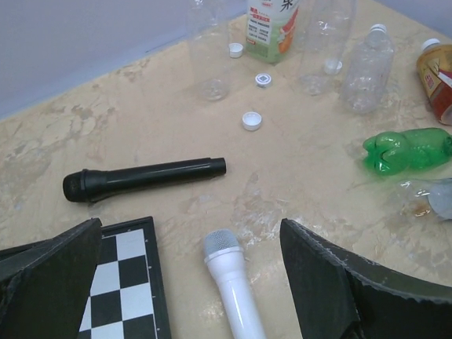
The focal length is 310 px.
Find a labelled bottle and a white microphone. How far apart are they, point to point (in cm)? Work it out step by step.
Labelled bottle: pixel (207, 19), depth ≈ 43.4 cm
White microphone: pixel (225, 261), depth ≈ 34.9 cm
Gap across the image ≈ 32.2 cm
Depth gap = 43.4 - 34.9 = 8.5 cm
Distance = √(gap across the image² + depth gap²) = √(32.2² + 8.5²) = 33.3 cm
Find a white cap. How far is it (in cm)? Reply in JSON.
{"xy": [251, 120], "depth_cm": 51.0}
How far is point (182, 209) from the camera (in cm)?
44.0
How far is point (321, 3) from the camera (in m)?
0.51
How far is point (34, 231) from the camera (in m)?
0.43
